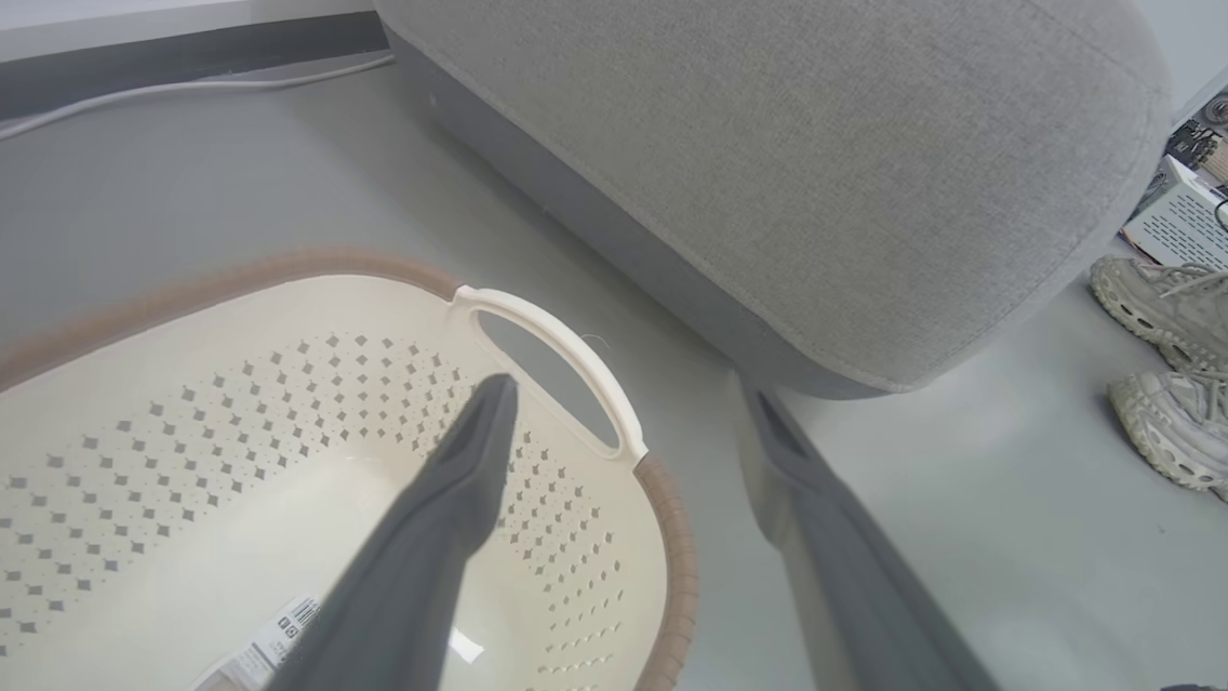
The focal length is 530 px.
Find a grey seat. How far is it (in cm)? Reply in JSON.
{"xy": [805, 132], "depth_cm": 28.9}
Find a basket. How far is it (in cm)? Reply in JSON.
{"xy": [155, 424], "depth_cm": 21.4}
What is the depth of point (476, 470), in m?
0.080
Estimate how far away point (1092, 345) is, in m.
0.794
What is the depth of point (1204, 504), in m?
0.637
